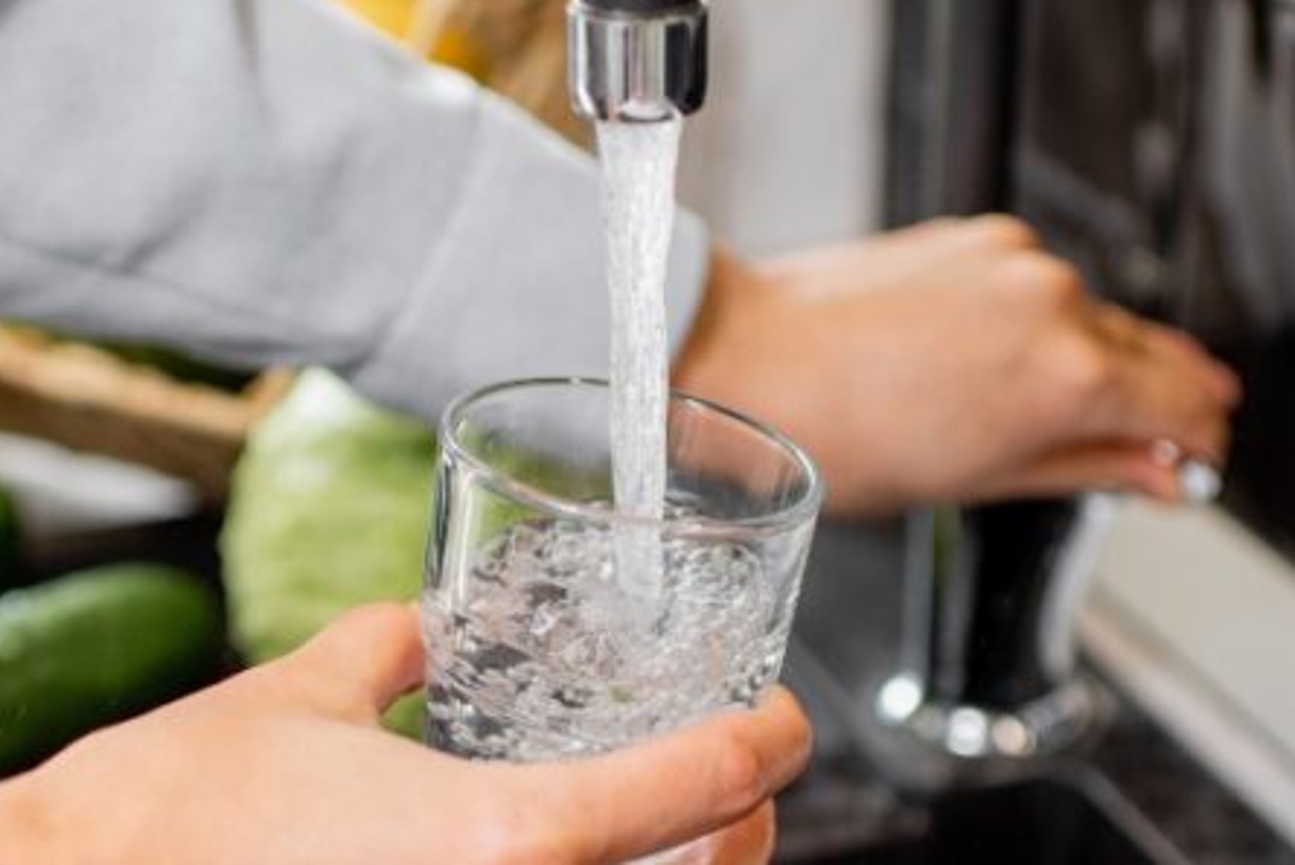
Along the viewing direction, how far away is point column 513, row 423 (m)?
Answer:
0.892 m
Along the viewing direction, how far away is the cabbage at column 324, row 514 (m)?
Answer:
1.135 m
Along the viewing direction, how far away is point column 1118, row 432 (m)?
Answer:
1.072 m
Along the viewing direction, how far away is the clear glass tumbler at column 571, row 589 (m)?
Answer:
0.873 m
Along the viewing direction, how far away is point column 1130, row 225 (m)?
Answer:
1.254 m
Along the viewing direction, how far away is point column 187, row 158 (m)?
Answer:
1.002 m
